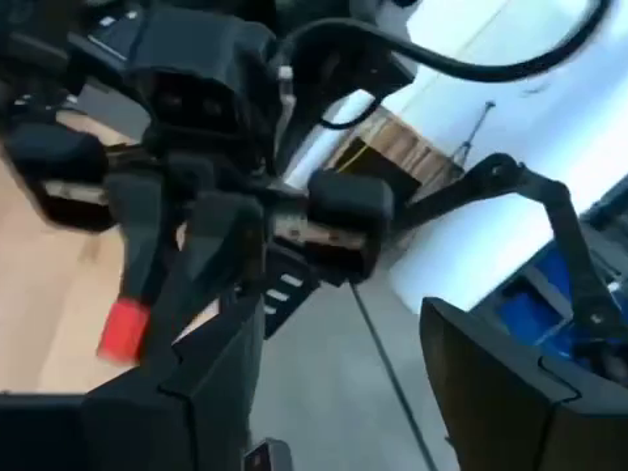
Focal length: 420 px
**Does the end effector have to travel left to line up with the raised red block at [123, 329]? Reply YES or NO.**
YES

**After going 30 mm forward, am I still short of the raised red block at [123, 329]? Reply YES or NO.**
YES

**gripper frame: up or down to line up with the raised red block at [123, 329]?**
down

